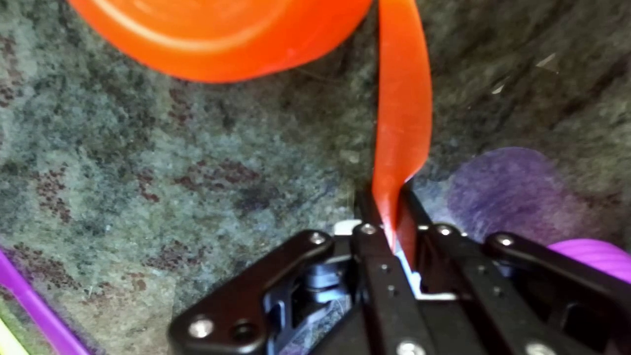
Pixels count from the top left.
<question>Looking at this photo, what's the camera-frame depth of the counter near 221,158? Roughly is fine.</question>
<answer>About 0.17 meters.</answer>
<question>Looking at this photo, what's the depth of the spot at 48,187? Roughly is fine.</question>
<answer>About 0.18 meters.</answer>
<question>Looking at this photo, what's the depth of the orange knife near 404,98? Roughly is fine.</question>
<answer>About 0.15 meters.</answer>
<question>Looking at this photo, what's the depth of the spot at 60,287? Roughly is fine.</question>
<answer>About 0.22 meters.</answer>
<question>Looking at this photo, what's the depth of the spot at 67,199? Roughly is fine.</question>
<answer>About 0.19 meters.</answer>
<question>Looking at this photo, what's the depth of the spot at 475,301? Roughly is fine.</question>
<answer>About 0.09 meters.</answer>
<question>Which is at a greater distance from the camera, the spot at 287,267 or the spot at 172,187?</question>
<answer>The spot at 172,187.</answer>
